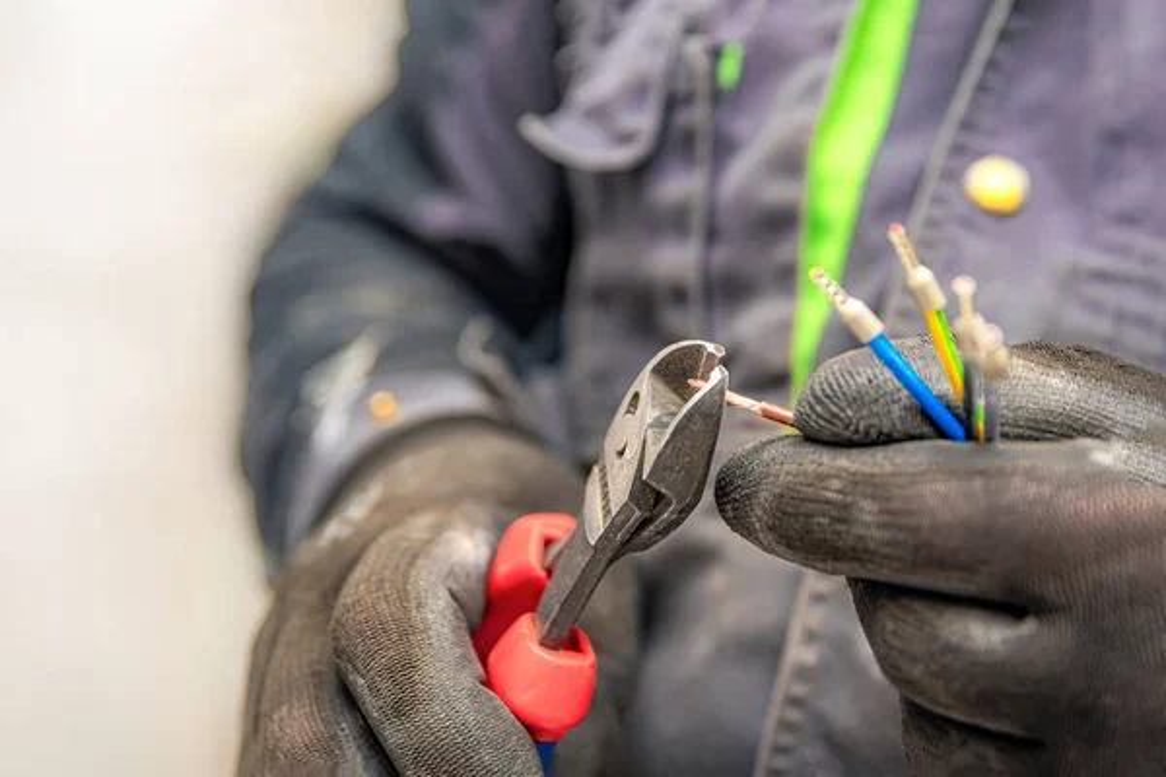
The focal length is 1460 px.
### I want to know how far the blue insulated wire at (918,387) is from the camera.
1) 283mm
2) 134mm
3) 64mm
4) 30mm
1) 283mm

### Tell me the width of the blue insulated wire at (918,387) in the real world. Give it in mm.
4mm

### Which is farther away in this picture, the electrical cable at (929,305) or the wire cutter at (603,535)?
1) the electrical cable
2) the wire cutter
2) the wire cutter

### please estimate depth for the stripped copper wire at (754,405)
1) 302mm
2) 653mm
1) 302mm

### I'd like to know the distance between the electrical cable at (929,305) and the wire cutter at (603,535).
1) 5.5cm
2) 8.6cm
2) 8.6cm

